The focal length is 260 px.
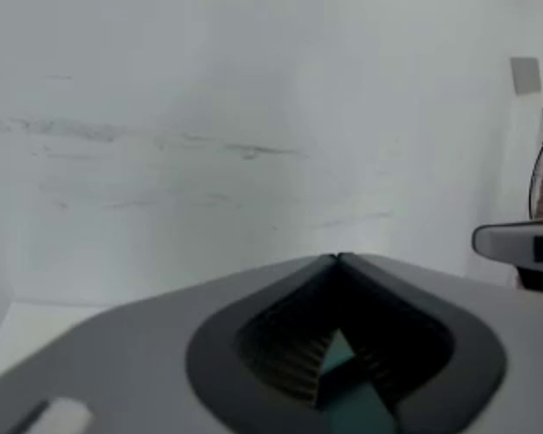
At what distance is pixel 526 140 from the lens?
0.945 m

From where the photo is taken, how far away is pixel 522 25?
724 mm

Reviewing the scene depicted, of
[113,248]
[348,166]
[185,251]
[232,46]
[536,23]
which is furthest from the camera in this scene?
[536,23]

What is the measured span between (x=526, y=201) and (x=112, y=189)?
5.491 feet

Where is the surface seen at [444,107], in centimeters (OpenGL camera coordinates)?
(53.8, 31.7, -64.9)

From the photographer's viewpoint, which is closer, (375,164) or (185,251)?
(185,251)

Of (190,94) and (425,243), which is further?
(425,243)

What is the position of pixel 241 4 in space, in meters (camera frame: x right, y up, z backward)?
(-0.066, 0.337, -0.339)

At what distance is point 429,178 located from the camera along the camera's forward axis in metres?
0.714

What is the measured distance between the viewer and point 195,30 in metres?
0.335

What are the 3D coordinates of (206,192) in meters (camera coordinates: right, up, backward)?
(-0.109, 0.038, -0.446)

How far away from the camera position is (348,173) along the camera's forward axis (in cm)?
56.0

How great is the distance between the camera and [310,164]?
511mm

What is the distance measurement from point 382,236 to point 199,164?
509mm

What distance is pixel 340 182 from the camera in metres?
0.558

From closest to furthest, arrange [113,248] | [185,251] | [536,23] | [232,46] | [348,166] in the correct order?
[232,46] → [113,248] → [185,251] → [348,166] → [536,23]

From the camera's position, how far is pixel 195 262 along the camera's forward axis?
483 millimetres

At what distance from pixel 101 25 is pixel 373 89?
0.535 m

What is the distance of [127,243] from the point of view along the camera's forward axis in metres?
0.423

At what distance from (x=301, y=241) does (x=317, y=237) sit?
0.132 ft

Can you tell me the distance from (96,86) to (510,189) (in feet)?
5.543

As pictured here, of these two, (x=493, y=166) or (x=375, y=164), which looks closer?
(x=375, y=164)

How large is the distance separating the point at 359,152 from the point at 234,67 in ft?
1.088
